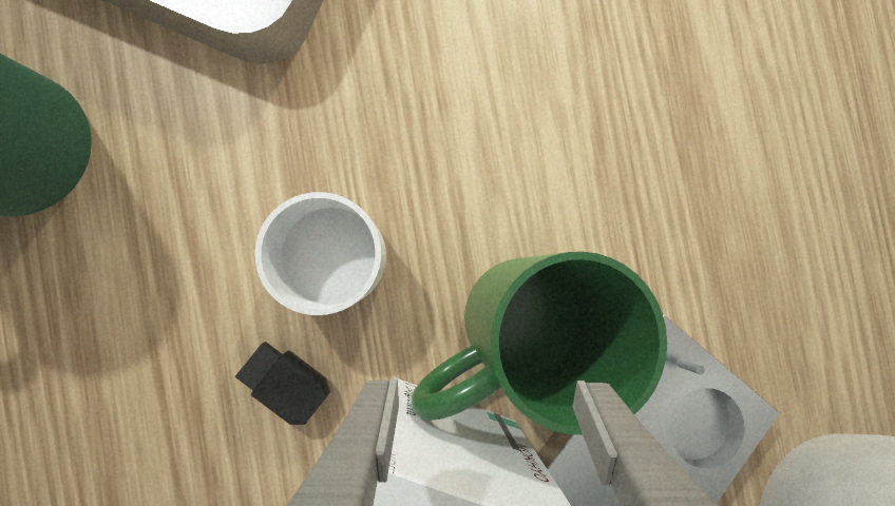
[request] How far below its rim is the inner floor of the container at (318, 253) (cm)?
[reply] About 2.7 cm
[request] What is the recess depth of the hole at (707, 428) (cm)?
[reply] About 1.0 cm
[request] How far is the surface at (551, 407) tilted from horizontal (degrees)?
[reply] About 90°
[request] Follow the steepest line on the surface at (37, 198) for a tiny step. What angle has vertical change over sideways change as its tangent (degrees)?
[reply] About 90°
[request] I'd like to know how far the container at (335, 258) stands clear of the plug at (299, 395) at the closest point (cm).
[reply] About 2.6 cm
